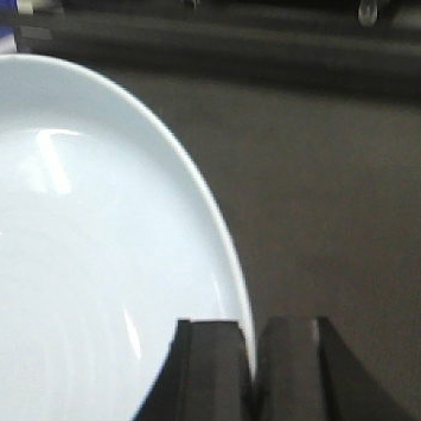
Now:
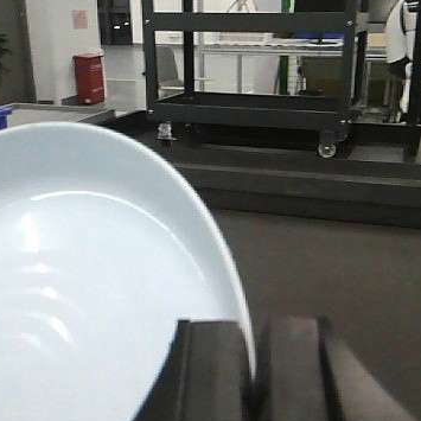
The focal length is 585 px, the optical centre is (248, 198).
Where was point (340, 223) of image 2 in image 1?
[385, 102]
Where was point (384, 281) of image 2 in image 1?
out of view
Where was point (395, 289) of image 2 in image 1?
out of view
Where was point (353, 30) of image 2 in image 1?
out of view
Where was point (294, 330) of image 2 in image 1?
on the gripper
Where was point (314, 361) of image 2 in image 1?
on the gripper
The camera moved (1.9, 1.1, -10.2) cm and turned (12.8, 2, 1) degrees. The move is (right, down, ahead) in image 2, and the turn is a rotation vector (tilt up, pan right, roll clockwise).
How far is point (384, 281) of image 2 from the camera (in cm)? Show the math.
Match in image 1: out of view, so can't triangulate
Depth by eye ≈ 87.2 cm
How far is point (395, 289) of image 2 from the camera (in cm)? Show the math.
Match in image 1: out of view, so can't triangulate
Depth by eye ≈ 84.8 cm
